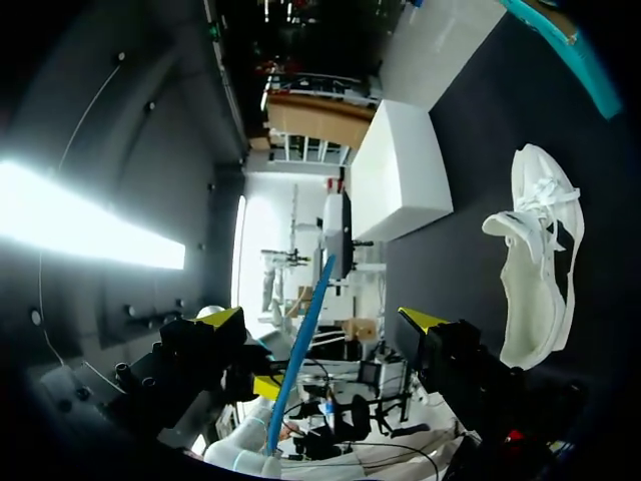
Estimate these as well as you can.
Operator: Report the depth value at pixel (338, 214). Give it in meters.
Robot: 1.70
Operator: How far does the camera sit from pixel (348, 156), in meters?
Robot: 4.71
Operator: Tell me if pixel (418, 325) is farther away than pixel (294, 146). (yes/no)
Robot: no
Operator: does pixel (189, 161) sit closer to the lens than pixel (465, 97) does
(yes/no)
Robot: no
